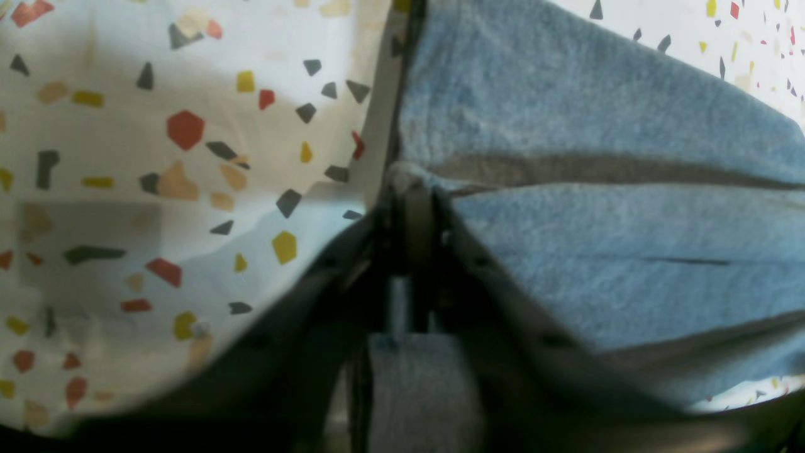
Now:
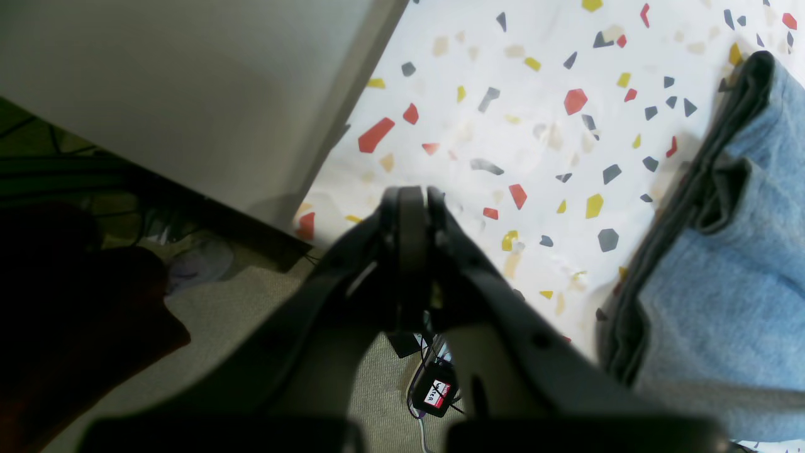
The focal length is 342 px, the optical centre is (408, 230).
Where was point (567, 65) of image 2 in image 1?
[145, 85]
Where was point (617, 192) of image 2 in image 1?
[310, 221]
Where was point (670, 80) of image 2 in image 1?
[315, 64]
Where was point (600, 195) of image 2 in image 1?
[288, 232]
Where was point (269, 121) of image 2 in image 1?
out of view
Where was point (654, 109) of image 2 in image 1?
[309, 107]
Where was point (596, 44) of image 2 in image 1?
[175, 43]
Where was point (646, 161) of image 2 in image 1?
[331, 172]
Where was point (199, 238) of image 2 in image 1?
hidden
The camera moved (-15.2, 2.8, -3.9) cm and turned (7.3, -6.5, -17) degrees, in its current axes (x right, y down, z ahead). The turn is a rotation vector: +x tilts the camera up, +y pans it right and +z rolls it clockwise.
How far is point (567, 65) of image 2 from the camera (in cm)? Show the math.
In image 1: (145, 85)
Lens distortion: small
Without the rotation = (145, 85) rotated by (-7.3, 6.5, 17) degrees = (253, 85)
Shift in x = 253 - 567 = -314 px
Pixels from centre = 253 - 408 = -155 px
Depth = (focal length · move right - pixels from centre · move ahead) / shift = (342 · (-15.2) - (-155) · (-3.9)) / (-314) = (-5198.4 - 604.5) / (-314) = -5802.9 / (-314) = 18.5 cm
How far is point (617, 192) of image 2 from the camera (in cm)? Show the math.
In image 1: (310, 221)
Lens distortion: small
Without the rotation = (310, 221) rotated by (-7.3, 6.5, 17) degrees = (351, 242)
Shift in x = 351 - 617 = -266 px
Pixels from centre = 351 - 408 = -57 px
Depth = (focal length · move right - pixels from centre · move ahead) / shift = (342 · (-15.2) - (-57) · (-3.9)) / (-266) = (-5198.4 - 222.3) / (-266) = -5420.7 / (-266) = 20.4 cm
